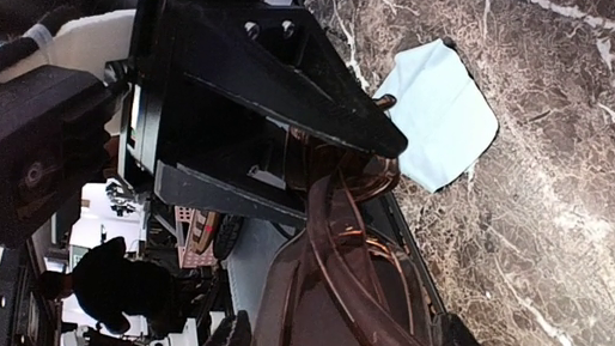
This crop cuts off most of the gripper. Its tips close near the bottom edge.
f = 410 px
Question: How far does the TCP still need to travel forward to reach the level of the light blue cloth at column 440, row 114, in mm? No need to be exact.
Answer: 226mm

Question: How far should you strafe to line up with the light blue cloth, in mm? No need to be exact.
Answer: 78mm right

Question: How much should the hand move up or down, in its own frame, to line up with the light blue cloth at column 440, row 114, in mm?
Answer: 39mm down

